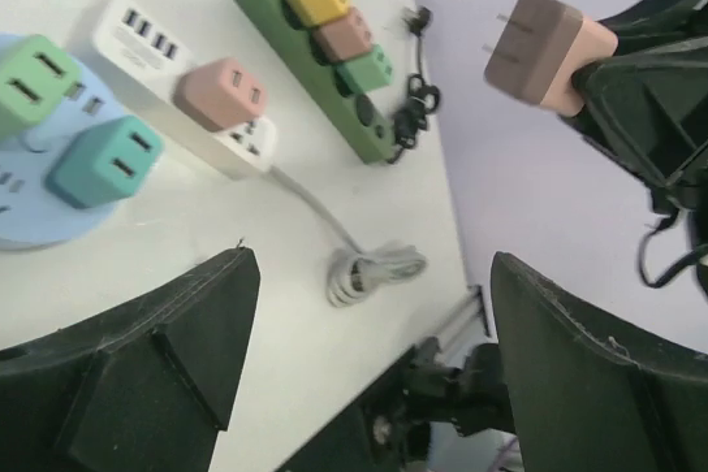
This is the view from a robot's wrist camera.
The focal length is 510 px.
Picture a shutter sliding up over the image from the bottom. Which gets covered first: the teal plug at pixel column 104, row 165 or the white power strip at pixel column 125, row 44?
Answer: The teal plug.
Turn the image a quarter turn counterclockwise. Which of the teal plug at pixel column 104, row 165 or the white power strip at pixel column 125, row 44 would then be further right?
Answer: The teal plug.
